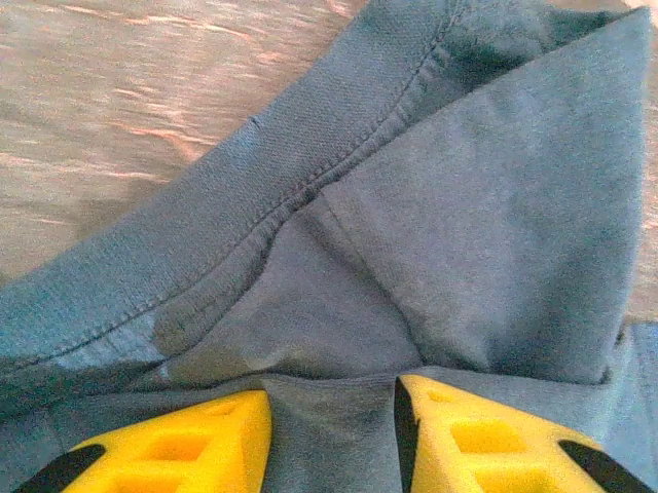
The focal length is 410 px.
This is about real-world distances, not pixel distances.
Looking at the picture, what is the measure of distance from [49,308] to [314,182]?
6.0cm

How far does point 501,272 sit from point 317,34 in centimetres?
7.6

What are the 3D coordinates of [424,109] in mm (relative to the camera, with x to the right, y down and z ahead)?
(26, -36, 105)

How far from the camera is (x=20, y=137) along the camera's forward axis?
0.252 ft

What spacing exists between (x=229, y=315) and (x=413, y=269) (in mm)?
45

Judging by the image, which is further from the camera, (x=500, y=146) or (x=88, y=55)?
(x=500, y=146)

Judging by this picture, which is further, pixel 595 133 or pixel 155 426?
pixel 595 133

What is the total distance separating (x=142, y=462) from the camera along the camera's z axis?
62mm

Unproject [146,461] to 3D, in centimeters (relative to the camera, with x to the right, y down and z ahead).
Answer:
(-2.8, 3.4, 6.3)

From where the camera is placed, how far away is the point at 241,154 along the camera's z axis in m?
0.089

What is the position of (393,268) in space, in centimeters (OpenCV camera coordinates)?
(1.7, 0.5, 9.9)

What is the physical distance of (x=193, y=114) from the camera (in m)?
0.087

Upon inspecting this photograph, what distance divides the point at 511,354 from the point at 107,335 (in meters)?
0.100

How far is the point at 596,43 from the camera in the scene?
0.347ft

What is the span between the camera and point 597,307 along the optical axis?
0.111m

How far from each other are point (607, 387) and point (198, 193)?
126 mm

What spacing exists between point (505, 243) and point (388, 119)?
4.4 cm

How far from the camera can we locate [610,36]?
106mm

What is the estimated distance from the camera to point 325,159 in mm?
94

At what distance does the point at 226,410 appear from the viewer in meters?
0.080
